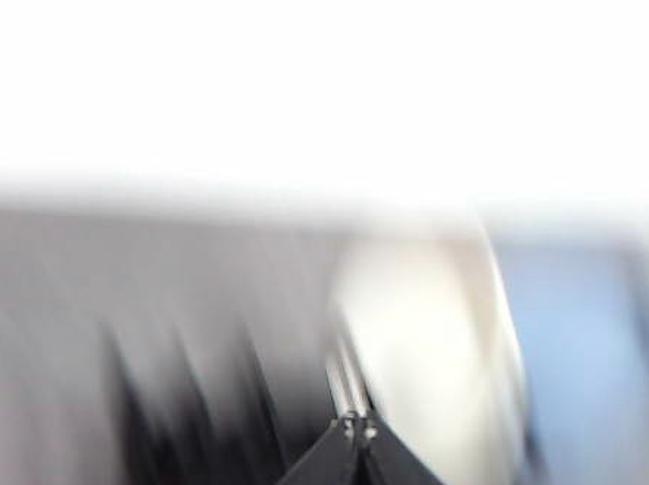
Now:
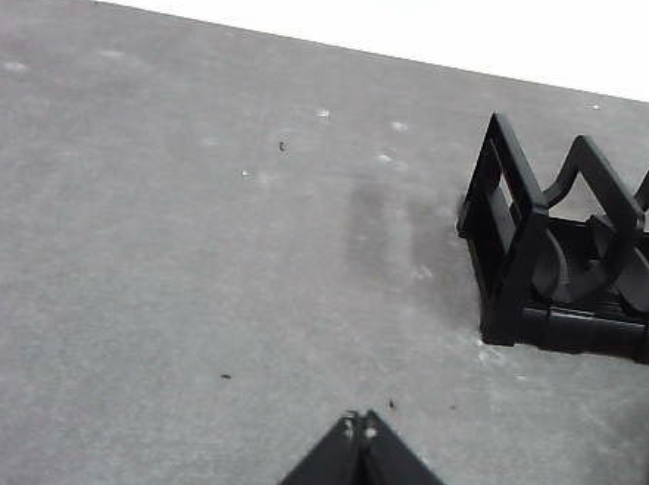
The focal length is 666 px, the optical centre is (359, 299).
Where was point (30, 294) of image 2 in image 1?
out of view
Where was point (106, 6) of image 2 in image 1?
out of view
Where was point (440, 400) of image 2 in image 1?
out of view
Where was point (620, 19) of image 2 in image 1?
[263, 148]
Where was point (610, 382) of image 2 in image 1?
out of view
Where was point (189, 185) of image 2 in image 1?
out of view
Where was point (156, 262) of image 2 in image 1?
out of view
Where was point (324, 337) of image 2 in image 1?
out of view
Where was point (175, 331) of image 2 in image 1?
out of view
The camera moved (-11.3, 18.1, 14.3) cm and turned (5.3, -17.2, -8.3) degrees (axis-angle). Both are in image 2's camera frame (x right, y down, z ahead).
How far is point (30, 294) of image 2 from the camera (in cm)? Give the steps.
Same point in image 1: out of view, so can't triangulate
Estimated depth ≈ 30.5 cm
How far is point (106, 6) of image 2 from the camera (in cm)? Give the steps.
Same point in image 1: out of view, so can't triangulate
Estimated depth ≈ 67.3 cm
